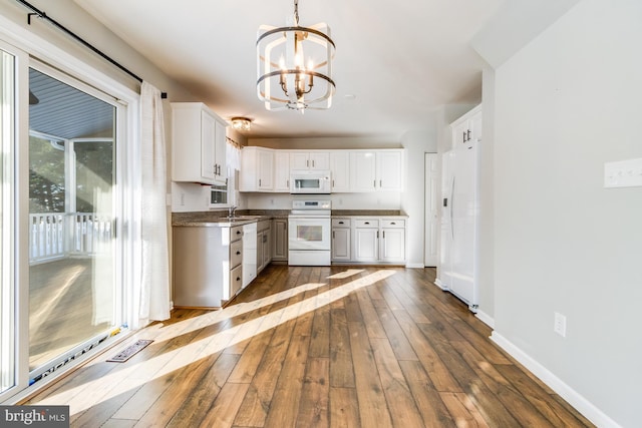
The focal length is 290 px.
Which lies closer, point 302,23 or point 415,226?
point 302,23

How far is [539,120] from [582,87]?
344 mm

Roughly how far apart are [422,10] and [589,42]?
3.28 ft

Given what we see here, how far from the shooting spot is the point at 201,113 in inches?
122

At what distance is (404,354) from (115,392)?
6.00ft

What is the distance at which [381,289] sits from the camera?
3846 mm

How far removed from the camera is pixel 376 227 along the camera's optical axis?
5.38 meters

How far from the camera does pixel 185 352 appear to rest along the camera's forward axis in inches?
84.9

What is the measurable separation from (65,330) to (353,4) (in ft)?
9.87

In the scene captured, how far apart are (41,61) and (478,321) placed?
387 cm

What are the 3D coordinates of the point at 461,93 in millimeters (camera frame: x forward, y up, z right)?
(3543, 1446, 1694)

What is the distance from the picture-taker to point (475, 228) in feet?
9.64

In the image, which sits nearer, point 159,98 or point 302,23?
point 302,23

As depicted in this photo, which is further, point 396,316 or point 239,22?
point 396,316

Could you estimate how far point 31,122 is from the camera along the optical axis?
5.75 feet

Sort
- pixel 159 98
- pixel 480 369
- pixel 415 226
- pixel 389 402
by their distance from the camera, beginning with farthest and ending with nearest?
pixel 415 226 → pixel 159 98 → pixel 480 369 → pixel 389 402

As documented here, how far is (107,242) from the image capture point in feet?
8.00

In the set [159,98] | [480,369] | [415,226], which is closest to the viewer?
[480,369]

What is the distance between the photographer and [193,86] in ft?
11.0

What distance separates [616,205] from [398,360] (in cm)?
150

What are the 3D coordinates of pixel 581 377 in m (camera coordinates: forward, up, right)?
(1.57, -0.87, 1.38)

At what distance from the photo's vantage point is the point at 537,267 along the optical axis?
1.94 metres

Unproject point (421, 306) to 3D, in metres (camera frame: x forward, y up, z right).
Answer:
(3.19, -1.00, 1.09)
